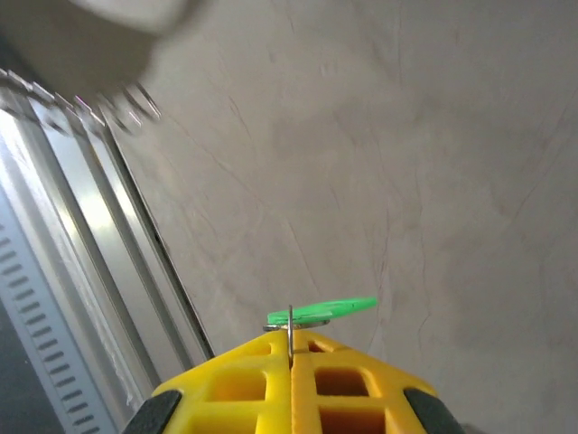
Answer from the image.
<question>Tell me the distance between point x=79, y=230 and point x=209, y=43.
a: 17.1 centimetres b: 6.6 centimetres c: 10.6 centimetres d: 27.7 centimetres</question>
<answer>a</answer>
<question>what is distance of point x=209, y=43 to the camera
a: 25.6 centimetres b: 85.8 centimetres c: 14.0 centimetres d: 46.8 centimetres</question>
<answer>a</answer>
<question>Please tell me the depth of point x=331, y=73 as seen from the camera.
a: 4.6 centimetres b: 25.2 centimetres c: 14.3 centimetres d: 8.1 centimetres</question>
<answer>b</answer>
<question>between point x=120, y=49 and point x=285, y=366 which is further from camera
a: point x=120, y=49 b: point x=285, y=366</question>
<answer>a</answer>
